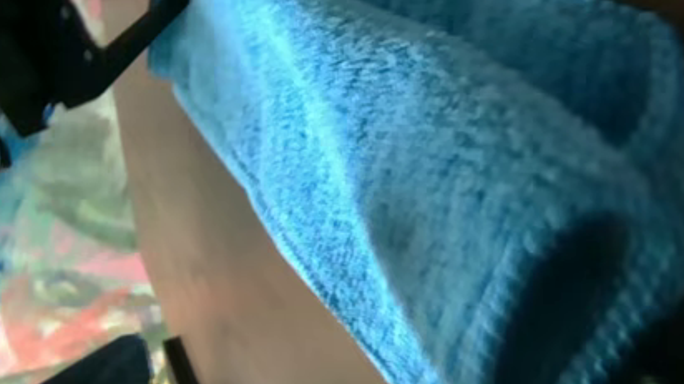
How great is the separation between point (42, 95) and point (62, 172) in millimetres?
1009

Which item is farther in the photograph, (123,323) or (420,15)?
(123,323)

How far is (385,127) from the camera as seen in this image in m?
0.097

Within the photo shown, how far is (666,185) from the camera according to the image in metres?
0.068

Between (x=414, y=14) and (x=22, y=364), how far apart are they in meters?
1.460

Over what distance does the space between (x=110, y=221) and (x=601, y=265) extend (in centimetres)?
129.7

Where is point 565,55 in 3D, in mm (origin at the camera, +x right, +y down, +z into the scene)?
(36, -22, 84)

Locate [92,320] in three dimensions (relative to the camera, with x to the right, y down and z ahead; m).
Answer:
(-0.593, 0.304, 1.318)

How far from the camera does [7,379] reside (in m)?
1.287

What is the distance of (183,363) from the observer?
0.617 metres

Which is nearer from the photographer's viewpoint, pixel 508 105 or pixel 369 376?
pixel 508 105

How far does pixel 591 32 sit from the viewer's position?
7.8 cm

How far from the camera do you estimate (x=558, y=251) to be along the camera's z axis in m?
0.069

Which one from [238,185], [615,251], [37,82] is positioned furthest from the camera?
[238,185]

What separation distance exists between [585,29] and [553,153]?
0.077ft

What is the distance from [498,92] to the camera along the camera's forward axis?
0.262ft

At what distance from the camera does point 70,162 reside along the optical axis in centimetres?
115.5

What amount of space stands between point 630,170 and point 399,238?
39 mm

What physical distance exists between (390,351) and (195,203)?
296 millimetres

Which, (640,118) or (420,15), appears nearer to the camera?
(640,118)

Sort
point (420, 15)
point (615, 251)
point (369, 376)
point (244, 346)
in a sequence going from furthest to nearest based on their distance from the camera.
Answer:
point (244, 346)
point (369, 376)
point (420, 15)
point (615, 251)

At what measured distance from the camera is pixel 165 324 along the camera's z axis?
736mm

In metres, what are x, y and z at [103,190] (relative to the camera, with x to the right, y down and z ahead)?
(-0.520, -0.005, 1.206)
